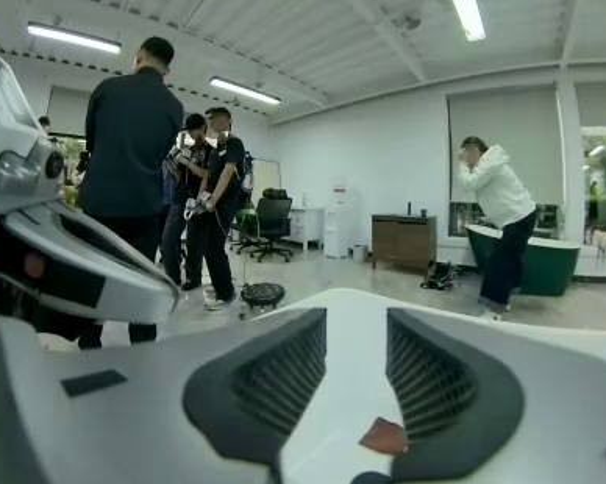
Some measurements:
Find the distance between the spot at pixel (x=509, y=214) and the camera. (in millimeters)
About 1239 millimeters.
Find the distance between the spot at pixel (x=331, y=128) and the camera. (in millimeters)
About 3842 millimeters.
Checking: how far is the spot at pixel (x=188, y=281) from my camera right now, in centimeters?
About 230.9 centimeters.
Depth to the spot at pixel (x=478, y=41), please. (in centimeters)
About 153.1 centimeters.
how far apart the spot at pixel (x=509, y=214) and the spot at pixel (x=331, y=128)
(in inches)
About 131.8 inches.
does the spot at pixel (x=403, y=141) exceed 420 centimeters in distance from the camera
No.
